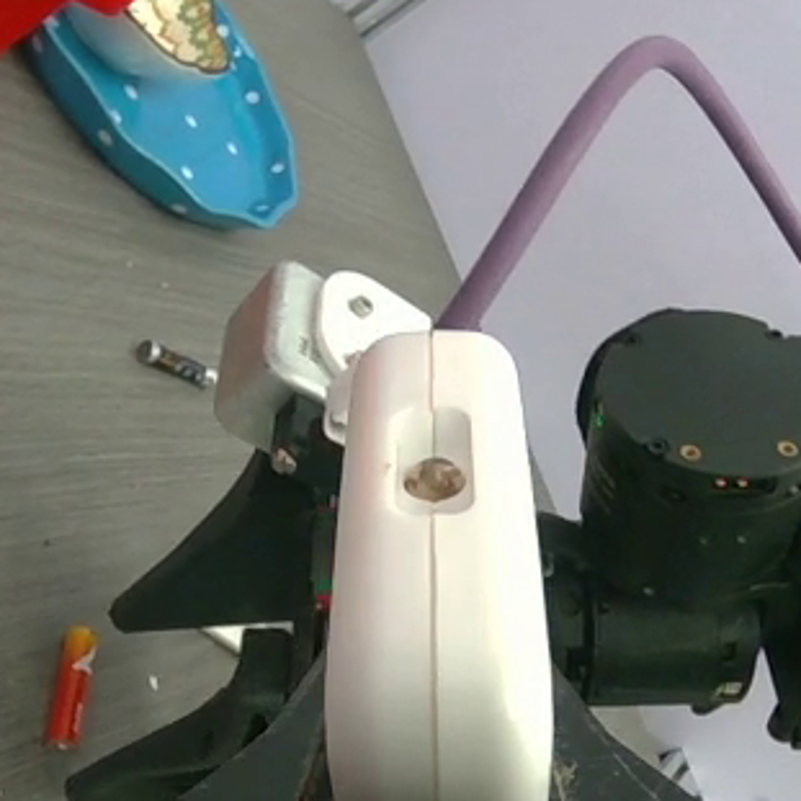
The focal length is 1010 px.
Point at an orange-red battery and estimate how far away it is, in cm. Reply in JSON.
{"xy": [63, 732], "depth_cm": 32.3}
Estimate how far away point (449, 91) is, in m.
0.898
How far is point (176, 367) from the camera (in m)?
0.453
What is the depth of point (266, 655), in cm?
24.6
